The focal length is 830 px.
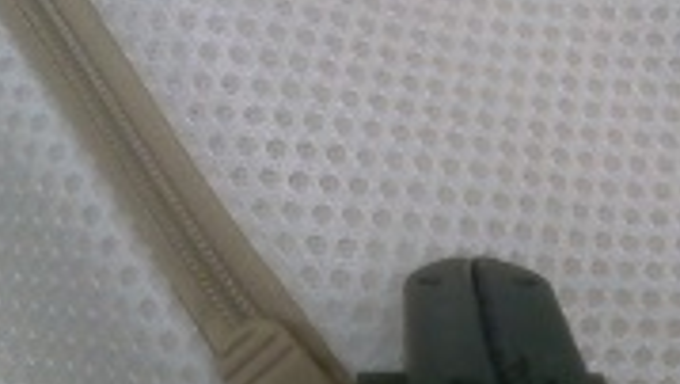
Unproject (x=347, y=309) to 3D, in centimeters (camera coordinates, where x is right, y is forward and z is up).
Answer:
(0.1, 12.7, -1.8)

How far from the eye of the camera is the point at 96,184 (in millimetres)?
131

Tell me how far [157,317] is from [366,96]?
2.00 inches

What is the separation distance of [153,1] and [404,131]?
4.8 cm

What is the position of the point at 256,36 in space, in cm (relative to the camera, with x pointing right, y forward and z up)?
(-1.4, 14.6, 2.6)

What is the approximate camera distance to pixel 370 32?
0.150 meters

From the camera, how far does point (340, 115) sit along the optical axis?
0.465 ft

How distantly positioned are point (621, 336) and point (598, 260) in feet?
0.045

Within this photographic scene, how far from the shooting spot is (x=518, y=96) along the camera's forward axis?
0.146m

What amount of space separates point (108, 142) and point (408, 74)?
0.170 ft

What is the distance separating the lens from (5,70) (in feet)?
0.456

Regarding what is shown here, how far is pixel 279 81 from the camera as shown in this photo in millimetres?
143

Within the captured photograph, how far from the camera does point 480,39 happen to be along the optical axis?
15.1 cm

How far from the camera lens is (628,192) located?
0.441 ft

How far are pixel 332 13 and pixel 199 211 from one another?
0.149 feet

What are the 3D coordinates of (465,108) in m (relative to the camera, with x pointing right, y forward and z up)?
(0.022, 0.145, 0.014)

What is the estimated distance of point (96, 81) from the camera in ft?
0.449
